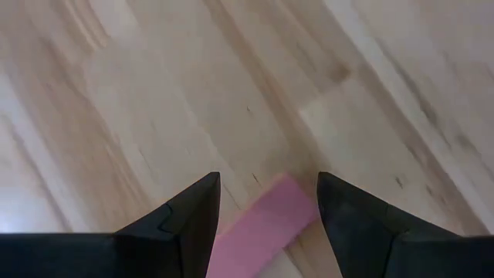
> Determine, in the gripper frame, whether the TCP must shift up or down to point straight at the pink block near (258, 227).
down
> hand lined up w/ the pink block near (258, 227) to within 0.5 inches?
nope
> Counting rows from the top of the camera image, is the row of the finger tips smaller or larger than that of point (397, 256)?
smaller
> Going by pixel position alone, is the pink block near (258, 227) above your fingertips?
nope
